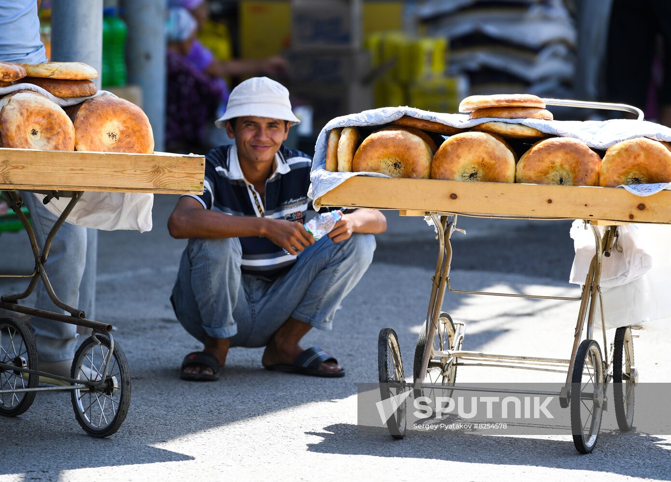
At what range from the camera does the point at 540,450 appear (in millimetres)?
6410

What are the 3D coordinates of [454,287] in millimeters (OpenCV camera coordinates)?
(765, 303, 12289)

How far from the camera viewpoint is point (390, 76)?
23031 mm

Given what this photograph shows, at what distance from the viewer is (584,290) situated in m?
6.45

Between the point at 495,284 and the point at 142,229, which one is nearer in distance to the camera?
the point at 142,229

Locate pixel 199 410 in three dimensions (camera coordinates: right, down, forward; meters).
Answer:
(-0.51, 0.64, 7.23)

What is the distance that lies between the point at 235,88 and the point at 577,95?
17.1 m

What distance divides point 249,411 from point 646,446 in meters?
1.55

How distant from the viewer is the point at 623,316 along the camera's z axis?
7020 mm

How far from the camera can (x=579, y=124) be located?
6613 mm

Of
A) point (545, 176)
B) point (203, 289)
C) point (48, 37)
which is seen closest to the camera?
point (545, 176)

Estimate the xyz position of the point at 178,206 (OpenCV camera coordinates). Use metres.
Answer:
(-0.65, -0.14, 7.84)

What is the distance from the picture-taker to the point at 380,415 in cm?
693

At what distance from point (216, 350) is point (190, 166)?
8.16 feet

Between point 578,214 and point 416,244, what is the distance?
31.7 feet

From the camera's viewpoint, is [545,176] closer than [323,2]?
Yes

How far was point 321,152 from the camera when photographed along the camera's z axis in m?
6.60

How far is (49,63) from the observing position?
6.31m

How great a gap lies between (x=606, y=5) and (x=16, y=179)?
1946cm

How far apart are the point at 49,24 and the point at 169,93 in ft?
18.6

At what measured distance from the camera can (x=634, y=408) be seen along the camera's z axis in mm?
7379

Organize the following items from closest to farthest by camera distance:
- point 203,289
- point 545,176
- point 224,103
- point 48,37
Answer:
point 545,176, point 203,289, point 48,37, point 224,103

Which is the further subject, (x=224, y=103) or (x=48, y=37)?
(x=224, y=103)
